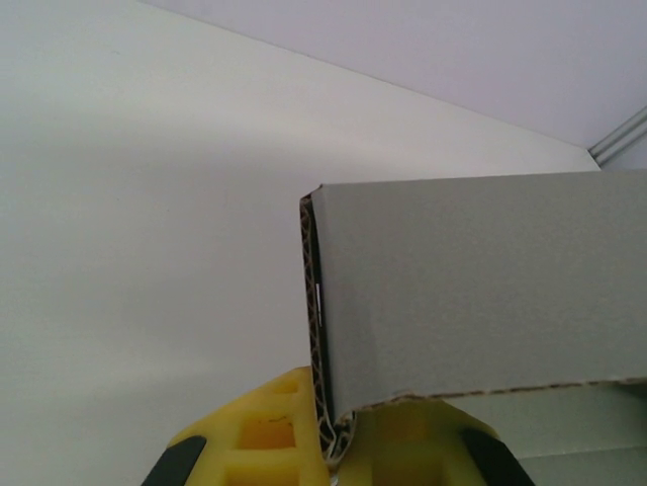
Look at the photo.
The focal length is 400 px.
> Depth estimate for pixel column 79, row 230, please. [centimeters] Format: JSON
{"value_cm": 23.5}
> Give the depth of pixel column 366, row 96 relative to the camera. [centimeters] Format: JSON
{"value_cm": 48.3}
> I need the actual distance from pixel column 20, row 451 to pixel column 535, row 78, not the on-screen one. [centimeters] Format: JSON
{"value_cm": 69.1}
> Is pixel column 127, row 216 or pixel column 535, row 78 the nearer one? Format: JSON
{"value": "pixel column 127, row 216"}
